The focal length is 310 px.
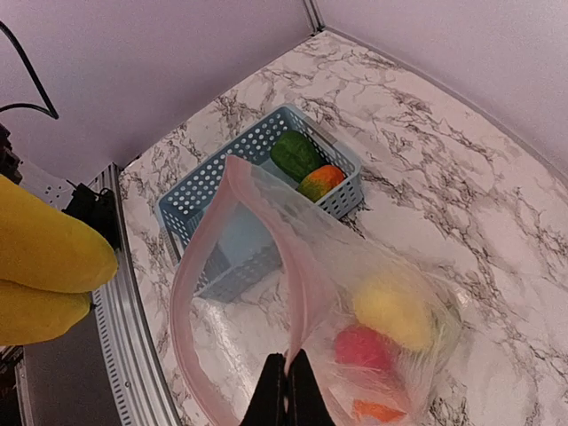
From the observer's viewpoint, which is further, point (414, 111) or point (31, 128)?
point (31, 128)

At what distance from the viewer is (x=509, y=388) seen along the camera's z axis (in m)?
0.25

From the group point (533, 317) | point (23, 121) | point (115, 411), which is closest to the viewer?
point (533, 317)

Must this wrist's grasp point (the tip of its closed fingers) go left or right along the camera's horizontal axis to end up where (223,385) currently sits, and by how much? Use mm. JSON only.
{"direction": "left", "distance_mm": 76}

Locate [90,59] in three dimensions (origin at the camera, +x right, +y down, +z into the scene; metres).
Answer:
(-0.453, -0.367, 0.586)

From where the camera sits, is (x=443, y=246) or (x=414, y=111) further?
(x=414, y=111)

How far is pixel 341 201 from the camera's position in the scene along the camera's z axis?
1.369ft

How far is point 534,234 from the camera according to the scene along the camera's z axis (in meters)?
0.32

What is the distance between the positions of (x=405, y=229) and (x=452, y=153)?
0.16 metres

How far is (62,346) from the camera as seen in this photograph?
1.786ft

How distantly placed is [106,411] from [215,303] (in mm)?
331

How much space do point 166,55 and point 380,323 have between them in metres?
0.76

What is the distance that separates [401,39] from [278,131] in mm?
345

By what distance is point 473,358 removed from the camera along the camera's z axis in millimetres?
292

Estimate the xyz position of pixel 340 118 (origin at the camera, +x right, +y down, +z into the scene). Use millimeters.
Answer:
(121, -175, 557)

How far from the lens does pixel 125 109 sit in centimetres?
72.4

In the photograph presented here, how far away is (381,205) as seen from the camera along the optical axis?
1.449 feet

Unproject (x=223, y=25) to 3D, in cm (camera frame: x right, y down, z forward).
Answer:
(-14.0, -48.4, 69.3)

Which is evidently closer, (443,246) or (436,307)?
(436,307)

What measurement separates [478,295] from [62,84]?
0.94m

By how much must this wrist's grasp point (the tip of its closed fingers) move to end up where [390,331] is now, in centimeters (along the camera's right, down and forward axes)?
(10.3, 5.9, 15.8)

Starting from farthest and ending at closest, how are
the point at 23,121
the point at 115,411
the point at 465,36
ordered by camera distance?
the point at 23,121, the point at 115,411, the point at 465,36

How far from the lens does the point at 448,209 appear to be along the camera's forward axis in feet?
1.30

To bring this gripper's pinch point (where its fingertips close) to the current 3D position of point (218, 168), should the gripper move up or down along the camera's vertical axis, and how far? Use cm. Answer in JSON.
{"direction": "up", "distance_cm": 12.5}

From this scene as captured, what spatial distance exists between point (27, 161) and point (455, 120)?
30.76 inches

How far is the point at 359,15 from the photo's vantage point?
610 mm

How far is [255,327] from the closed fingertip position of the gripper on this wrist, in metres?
0.33
